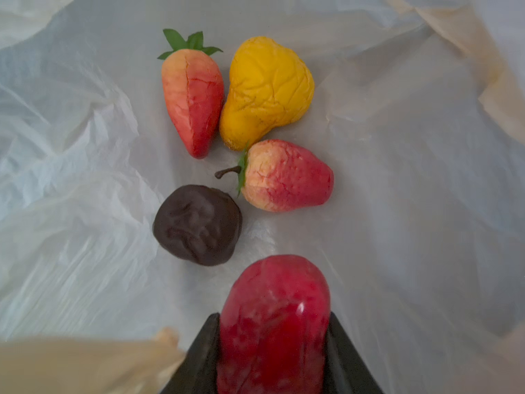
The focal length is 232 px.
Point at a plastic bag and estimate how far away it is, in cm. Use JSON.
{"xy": [54, 179], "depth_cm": 21.0}
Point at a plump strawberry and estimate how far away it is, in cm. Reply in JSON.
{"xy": [287, 175], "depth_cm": 16.2}
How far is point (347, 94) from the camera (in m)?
0.209
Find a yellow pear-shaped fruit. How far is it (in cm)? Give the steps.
Location: (266, 91)
Edge pixels: (229, 89), (310, 105)
Apparent size = √((310 − 229)² + (105 − 89)²) = 83 px
True size ≈ 6.1 cm
Distance = focal length × true size / apparent size = 232 × 6.1 / 83 = 17.1 cm
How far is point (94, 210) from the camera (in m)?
0.206
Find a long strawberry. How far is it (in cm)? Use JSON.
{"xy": [191, 96], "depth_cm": 16.5}
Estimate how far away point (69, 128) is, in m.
0.215
